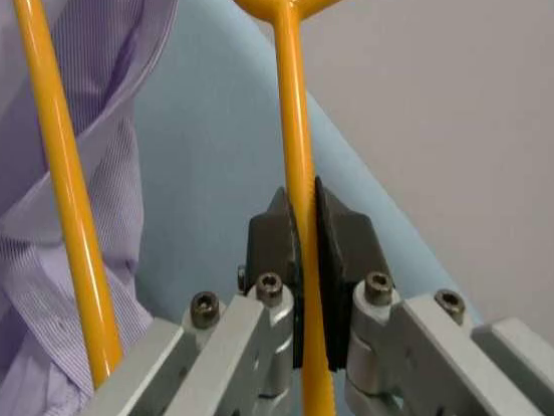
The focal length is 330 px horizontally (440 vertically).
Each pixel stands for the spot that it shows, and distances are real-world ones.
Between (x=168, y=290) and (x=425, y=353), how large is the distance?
1.914ft

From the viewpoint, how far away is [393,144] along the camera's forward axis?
0.589 meters

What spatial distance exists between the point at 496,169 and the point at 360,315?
58.0 centimetres

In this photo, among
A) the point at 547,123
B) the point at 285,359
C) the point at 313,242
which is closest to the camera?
the point at 285,359

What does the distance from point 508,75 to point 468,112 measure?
0.223 ft

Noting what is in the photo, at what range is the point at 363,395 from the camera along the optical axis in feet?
0.305

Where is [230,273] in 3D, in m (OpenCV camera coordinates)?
(-0.080, 0.085, 0.558)

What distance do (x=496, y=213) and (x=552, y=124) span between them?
129mm

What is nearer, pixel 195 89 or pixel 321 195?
pixel 321 195

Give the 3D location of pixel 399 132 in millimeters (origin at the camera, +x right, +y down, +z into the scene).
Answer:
(219, -101, 584)

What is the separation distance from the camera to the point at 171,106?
22.05 inches

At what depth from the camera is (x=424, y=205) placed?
0.585 meters

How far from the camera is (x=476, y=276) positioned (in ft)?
1.865

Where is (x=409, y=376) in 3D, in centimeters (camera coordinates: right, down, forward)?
(3.1, 2.9, 7.4)

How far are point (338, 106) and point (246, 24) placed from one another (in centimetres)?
19.9

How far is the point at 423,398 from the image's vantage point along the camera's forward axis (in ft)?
0.231

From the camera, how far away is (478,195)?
55.9cm

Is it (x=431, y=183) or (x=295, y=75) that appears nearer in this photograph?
(x=295, y=75)

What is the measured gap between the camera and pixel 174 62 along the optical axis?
0.557 meters

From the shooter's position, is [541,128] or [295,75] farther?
[541,128]

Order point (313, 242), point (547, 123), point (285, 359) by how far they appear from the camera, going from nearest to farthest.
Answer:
point (285, 359) → point (313, 242) → point (547, 123)

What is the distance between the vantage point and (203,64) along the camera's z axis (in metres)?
0.553

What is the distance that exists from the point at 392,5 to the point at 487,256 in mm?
360
